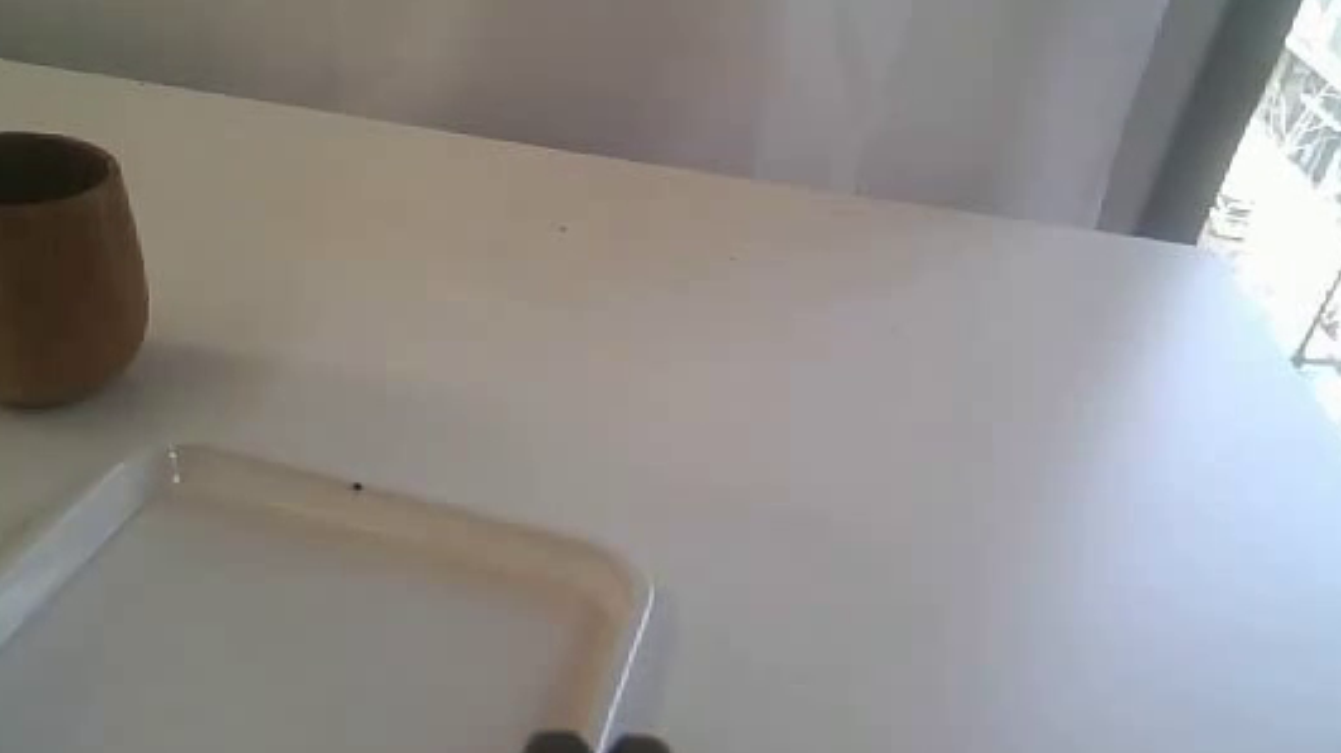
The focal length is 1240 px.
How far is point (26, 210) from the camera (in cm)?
39.5
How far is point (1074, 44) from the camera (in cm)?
65.7
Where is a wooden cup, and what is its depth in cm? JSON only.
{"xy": [23, 264], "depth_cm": 40.2}
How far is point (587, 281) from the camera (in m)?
0.579
